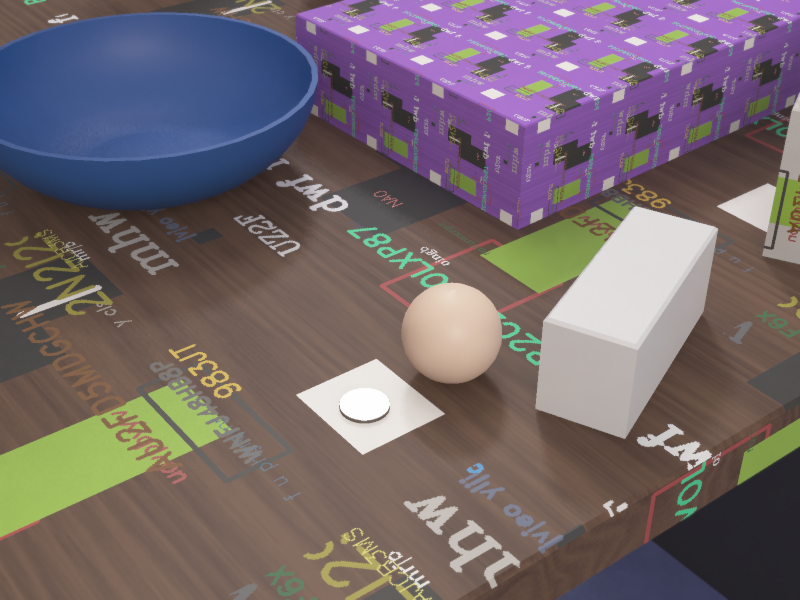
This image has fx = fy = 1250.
**From this vantage point, how far off is the block located at column 624, row 321? Tell me briefly.**
Somewhere near 45.9 centimetres.

**From the camera's viewpoint, is the bowl located at column 150, row 107 closer in than the surface at column 664, row 383? Yes or no?**
no

**Distance from the block located at column 624, row 321 to the bowl located at column 150, row 107? Tell me briefly.**
They're about 33.6 centimetres apart.

**What is the true 3D distance from the ball located at column 451, row 333 to the coin located at column 364, row 405? Tell me briefly.**
It comes to 4.5 centimetres.

**In this picture, how far from the camera is the ball located at column 451, row 333? Tell me briefly.**
Maybe 47.3 centimetres.

**From where this photo was taken, how far away is the coin located at column 364, row 405? Tell me briefly.**
Close to 48.4 centimetres.

**Work out how far the surface at column 410, row 32 is from the camera's viewpoint. Tell me briefly.**
It's about 65.7 centimetres away.

